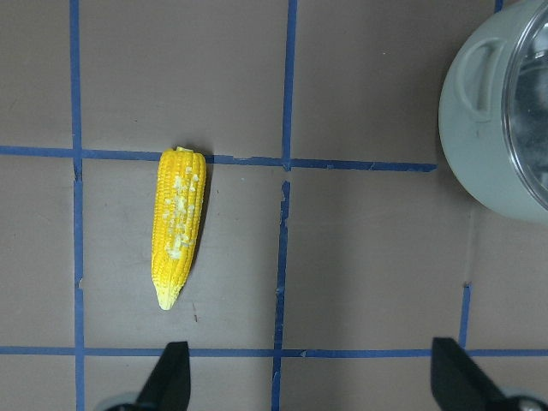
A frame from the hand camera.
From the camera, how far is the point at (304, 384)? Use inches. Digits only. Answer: 19.9
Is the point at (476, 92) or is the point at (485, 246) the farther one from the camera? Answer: point at (485, 246)
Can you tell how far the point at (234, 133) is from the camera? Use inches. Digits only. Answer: 18.2
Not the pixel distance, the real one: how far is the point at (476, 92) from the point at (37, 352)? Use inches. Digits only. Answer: 22.3
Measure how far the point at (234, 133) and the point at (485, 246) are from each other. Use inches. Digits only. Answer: 13.5
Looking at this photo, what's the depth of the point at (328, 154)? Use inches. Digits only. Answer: 18.6
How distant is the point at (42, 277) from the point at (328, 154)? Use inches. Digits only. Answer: 14.5
